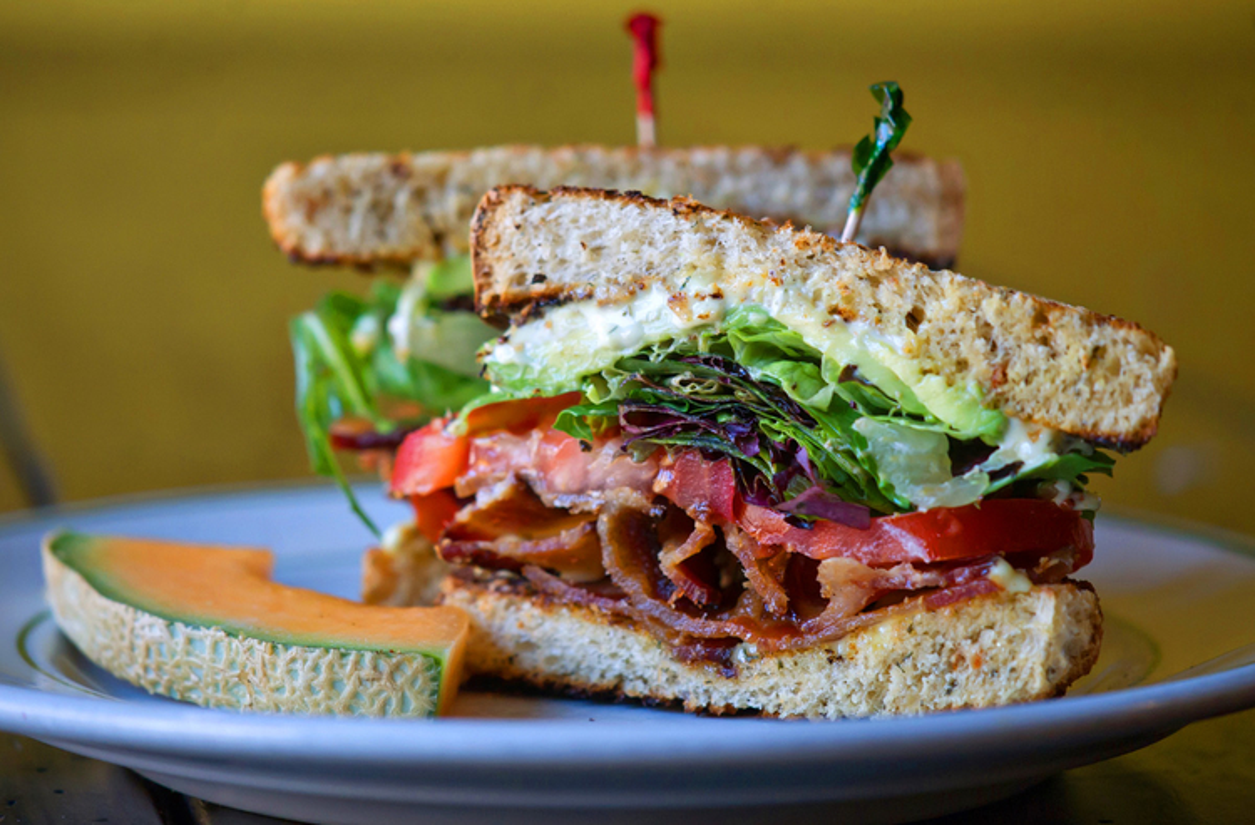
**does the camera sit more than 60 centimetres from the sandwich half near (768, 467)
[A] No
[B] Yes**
A

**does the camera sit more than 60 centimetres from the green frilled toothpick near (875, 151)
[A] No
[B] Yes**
A

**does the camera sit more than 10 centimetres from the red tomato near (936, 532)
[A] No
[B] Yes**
B

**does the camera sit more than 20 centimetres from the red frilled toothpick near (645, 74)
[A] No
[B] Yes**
B

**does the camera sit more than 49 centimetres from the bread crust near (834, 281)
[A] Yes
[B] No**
B

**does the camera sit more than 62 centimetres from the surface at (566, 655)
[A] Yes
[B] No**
B

